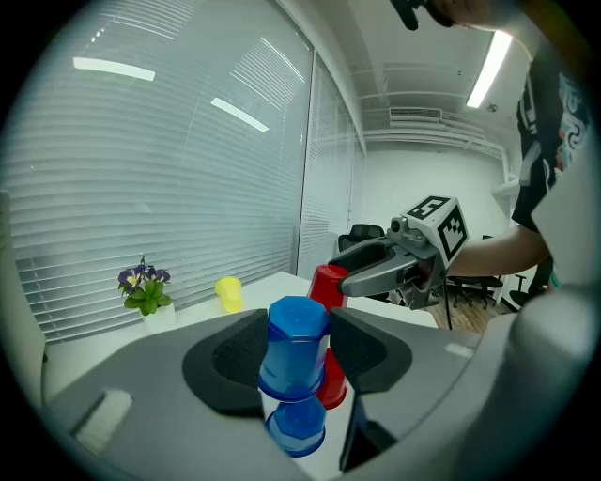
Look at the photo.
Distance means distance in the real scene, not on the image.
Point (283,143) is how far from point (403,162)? ~276.0 centimeters
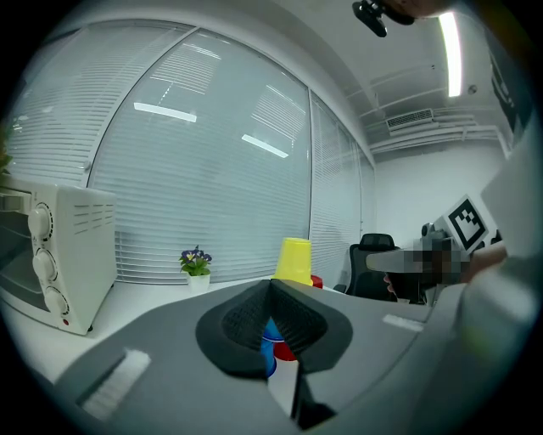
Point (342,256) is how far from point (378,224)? ~163.3 centimeters
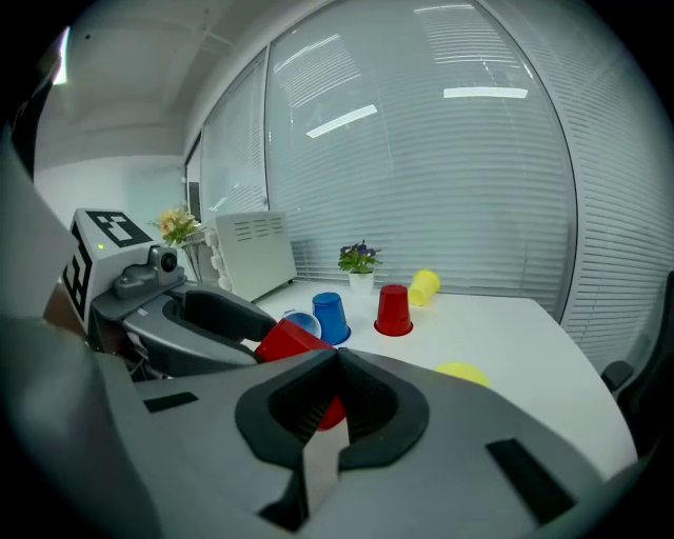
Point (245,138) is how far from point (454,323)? ~119.0 centimeters
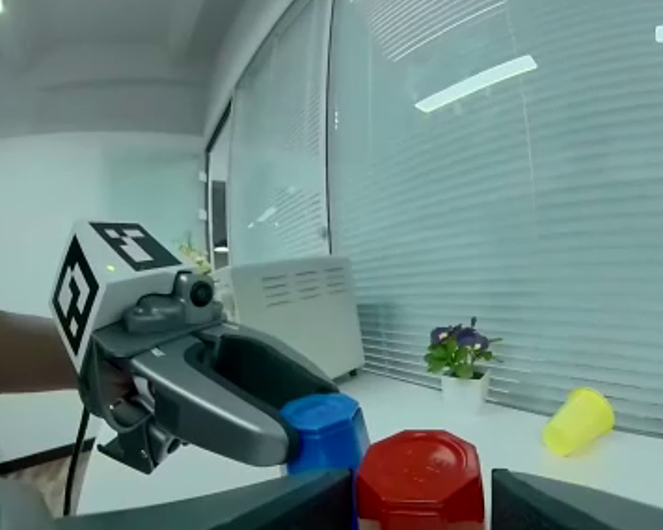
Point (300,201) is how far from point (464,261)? ~62.6 centimeters
